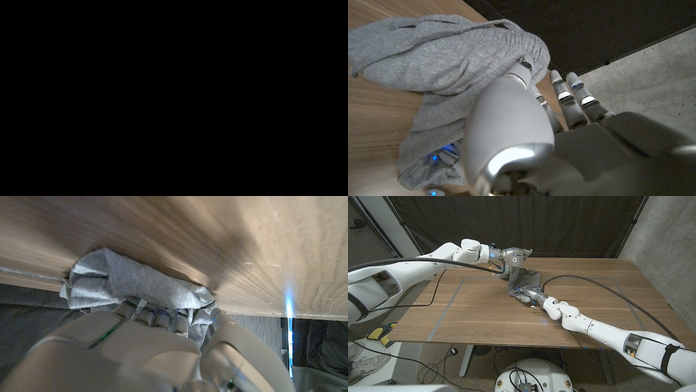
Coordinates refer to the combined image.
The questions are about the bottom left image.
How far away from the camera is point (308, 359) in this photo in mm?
1127

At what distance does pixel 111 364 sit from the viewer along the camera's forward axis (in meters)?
0.054

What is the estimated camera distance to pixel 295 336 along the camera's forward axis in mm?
1326

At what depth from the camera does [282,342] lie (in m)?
1.520

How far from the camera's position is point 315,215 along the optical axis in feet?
0.162

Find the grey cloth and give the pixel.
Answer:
(136, 284)

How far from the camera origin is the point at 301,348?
1237 mm
